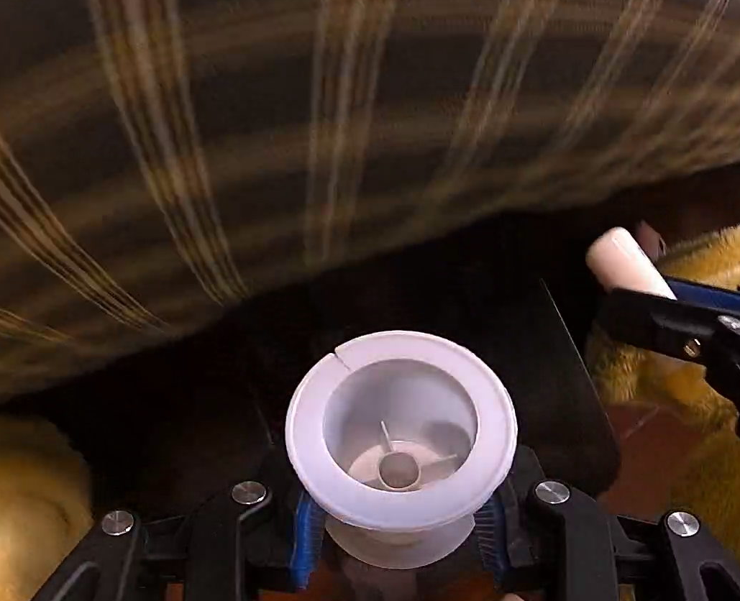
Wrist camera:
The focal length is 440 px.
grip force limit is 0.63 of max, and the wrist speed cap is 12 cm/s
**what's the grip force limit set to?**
0.63 of max

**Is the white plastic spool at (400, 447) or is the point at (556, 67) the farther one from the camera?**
The white plastic spool at (400, 447).

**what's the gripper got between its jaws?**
a white plastic spool

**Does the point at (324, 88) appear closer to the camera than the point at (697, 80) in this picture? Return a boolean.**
True

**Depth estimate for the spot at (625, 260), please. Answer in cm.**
13.6 cm.

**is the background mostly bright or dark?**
dark

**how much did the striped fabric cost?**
i can't tell its price from a photo.

